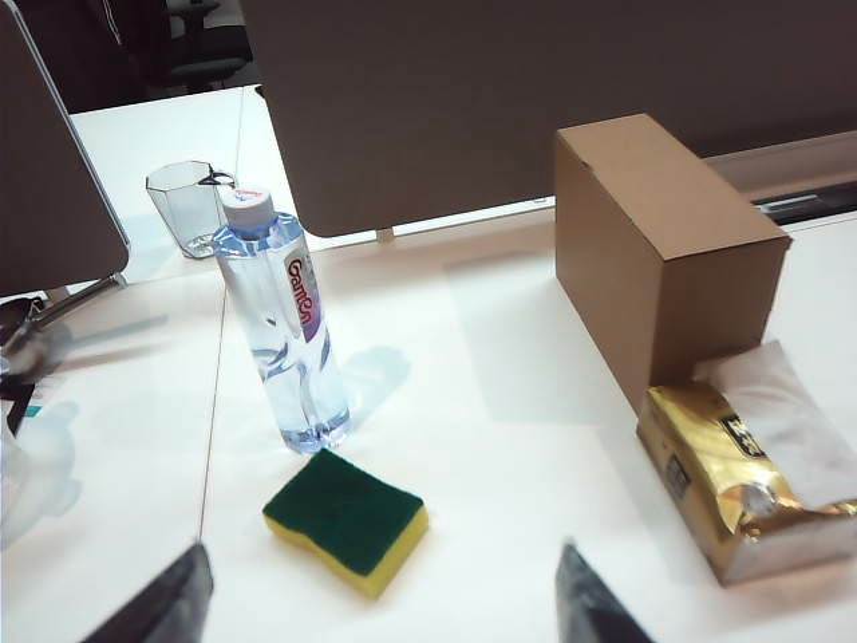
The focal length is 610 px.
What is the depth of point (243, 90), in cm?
132.9
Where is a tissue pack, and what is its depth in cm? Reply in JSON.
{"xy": [751, 528], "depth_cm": 37.9}
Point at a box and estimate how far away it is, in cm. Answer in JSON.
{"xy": [667, 260], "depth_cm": 41.1}
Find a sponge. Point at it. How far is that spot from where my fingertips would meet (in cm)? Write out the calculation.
Where the fingertips would meet: at (380, 566), depth ≈ 9.5 cm
Sponge: at (362, 523), depth ≈ 43.7 cm
Ahead = object depth − fingertip depth = 43.7 − 9.5 = 34.2 cm
Right of the fingertips ≈ -4.7 cm
Down from the fingertips ≈ 10.6 cm
Distance = √(ahead² + right² + down²) = √(34.2² + (-4.7)² + 10.6²) = 36.1 cm
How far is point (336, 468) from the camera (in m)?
0.478
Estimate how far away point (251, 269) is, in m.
0.408
